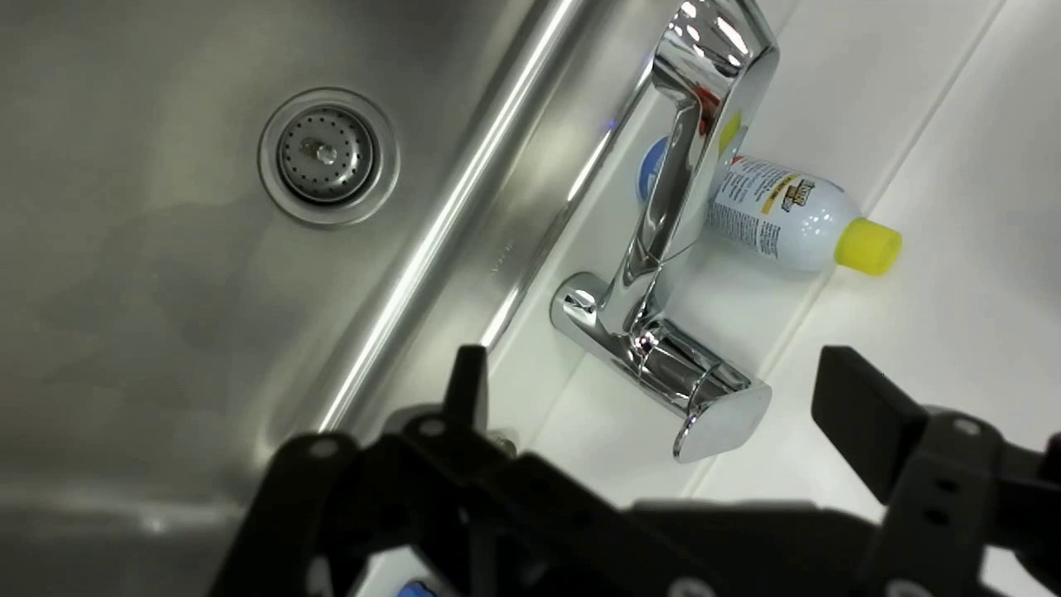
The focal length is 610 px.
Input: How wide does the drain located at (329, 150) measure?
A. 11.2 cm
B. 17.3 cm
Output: A
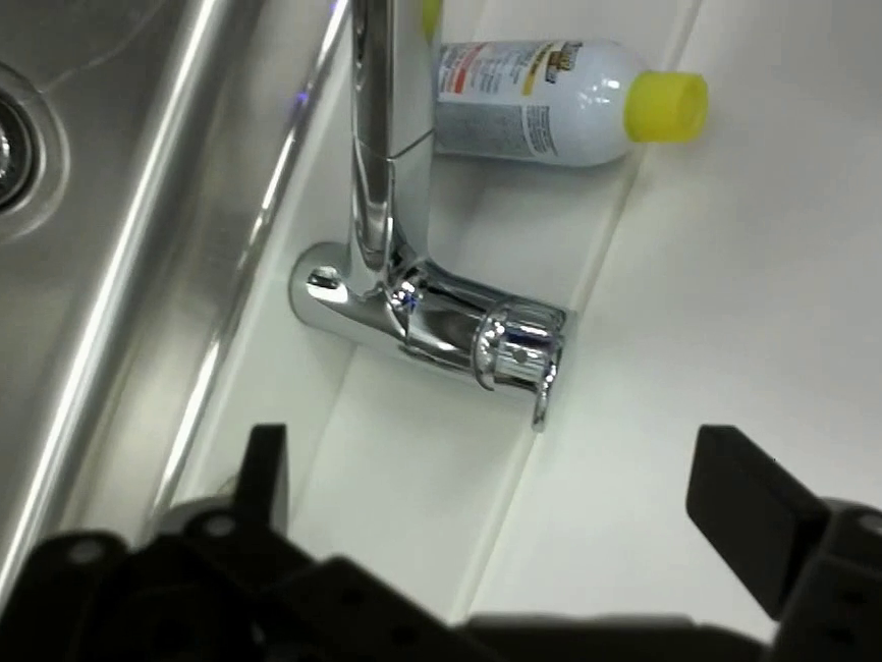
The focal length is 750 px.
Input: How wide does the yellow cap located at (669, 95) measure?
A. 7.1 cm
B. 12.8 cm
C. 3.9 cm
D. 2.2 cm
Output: C
